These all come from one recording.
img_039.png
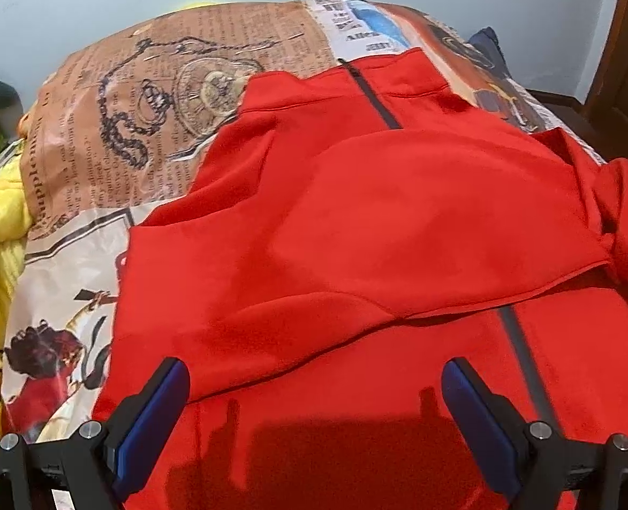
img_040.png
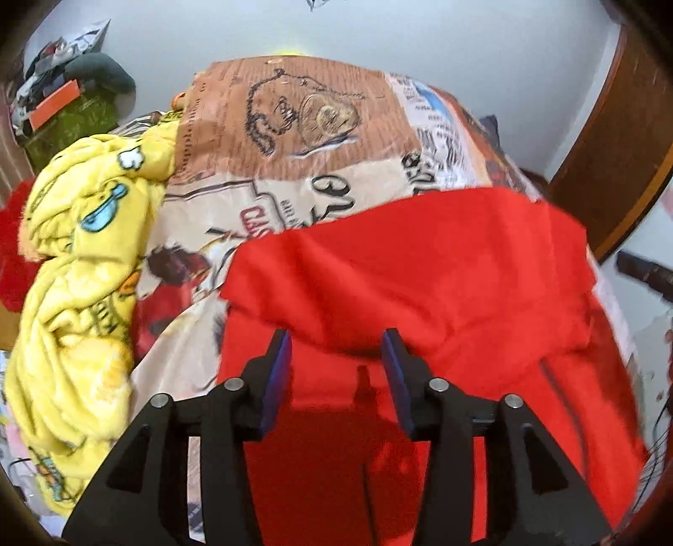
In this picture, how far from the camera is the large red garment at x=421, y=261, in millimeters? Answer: 201
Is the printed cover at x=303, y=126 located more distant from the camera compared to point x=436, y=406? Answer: Yes
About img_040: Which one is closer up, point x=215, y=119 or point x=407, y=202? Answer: point x=407, y=202
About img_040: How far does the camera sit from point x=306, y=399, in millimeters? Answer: 161
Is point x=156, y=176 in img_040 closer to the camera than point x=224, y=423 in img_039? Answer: No
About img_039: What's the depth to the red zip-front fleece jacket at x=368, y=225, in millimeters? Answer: 190
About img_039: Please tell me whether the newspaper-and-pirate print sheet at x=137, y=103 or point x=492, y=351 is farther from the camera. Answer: newspaper-and-pirate print sheet at x=137, y=103
